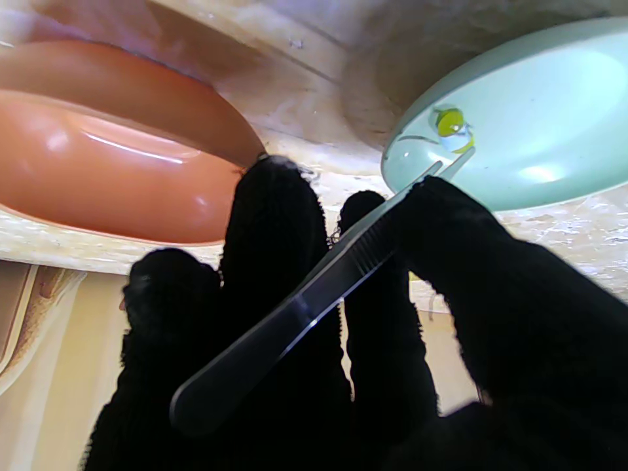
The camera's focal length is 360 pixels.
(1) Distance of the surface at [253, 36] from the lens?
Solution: About 103 millimetres.
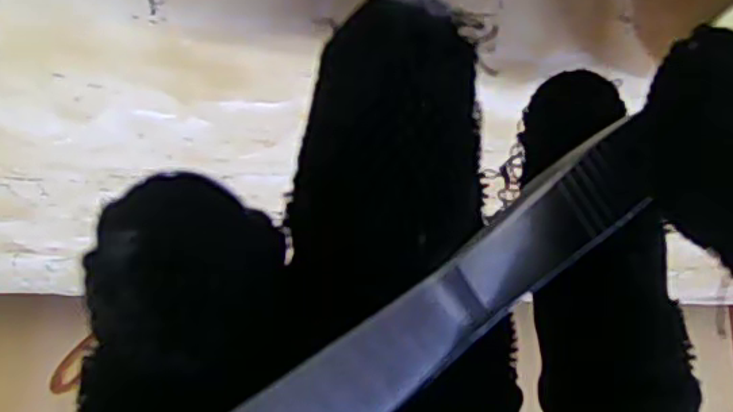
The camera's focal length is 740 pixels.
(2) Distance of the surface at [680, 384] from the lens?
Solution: About 105 millimetres.
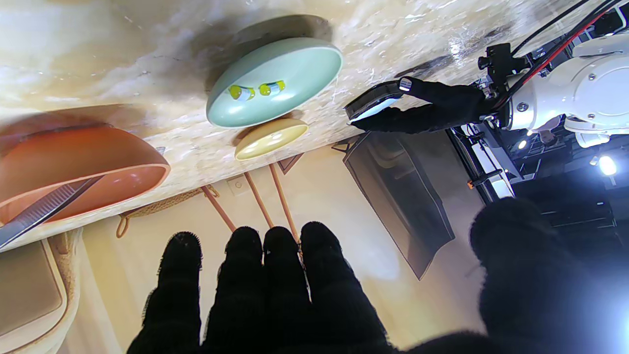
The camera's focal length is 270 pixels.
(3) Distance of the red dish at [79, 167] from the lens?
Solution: About 134 millimetres.
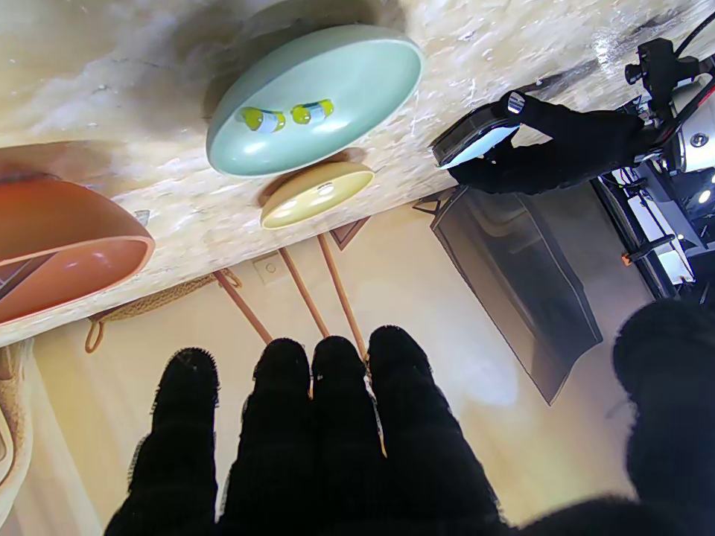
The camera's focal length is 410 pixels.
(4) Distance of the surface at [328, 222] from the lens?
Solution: About 586 millimetres.
